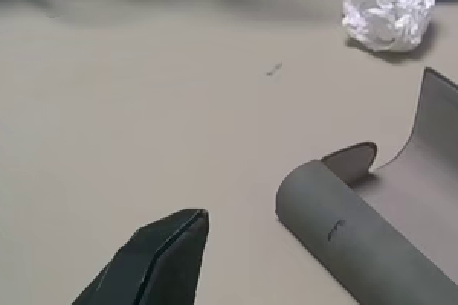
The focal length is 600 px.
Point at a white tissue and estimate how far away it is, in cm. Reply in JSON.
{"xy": [387, 16], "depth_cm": 36.4}
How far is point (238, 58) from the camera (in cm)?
35.4
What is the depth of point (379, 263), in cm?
22.8
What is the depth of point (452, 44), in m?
0.398
